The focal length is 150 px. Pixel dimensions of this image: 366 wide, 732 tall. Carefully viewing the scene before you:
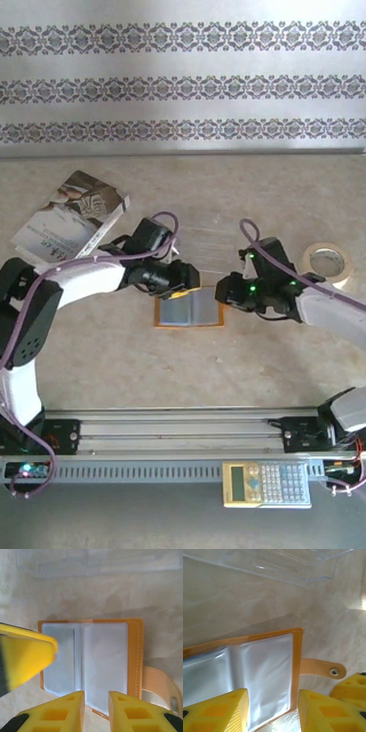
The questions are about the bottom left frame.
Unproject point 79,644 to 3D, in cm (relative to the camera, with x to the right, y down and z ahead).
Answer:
(-1.3, 0.5, 17.0)

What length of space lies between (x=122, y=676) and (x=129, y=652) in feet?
0.09

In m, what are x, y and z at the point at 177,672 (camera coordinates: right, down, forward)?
(0.071, 0.027, 0.119)

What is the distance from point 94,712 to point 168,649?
109mm

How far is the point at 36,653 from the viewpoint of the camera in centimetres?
10.6

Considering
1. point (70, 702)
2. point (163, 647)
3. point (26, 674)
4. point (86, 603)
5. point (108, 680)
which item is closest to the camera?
point (70, 702)

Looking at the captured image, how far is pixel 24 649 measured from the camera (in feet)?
0.32

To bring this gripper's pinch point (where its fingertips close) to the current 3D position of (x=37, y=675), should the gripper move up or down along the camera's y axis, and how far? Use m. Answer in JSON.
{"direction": "down", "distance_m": 0.021}

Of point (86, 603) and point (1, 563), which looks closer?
point (86, 603)

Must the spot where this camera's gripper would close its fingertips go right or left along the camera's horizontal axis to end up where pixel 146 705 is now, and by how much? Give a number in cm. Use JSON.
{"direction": "right", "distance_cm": 2.3}

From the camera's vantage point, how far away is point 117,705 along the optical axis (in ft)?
0.23

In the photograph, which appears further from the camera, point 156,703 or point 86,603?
point 86,603

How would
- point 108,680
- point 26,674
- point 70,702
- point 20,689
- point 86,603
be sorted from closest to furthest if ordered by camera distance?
point 70,702 → point 26,674 → point 108,680 → point 86,603 → point 20,689

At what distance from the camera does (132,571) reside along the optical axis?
137 mm

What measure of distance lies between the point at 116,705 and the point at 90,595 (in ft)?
0.42

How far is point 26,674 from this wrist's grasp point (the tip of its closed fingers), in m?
0.05

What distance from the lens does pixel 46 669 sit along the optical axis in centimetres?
21.0

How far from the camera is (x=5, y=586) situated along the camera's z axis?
11.71 inches

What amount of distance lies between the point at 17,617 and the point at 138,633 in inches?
9.22

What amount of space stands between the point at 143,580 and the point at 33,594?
17.4 cm

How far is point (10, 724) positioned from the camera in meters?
0.06

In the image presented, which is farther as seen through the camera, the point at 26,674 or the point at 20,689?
the point at 20,689

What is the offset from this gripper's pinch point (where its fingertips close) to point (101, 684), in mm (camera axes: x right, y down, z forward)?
(7, 10, 64)

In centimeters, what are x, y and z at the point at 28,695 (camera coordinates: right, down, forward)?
(-11.4, 10.0, 27.3)

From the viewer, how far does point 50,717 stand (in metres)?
0.07

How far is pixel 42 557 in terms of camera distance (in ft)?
0.72

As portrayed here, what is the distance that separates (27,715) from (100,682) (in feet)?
0.34
